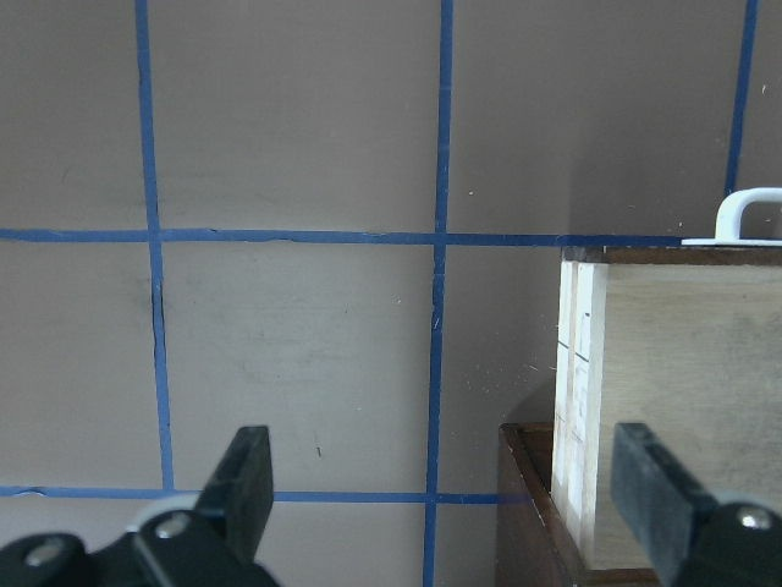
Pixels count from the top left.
With respect to the fingers, the drawer at [684, 405] is located on the right.
The remaining forward travel before the fingers are even with the drawer at [684, 405] is 0.207 metres.
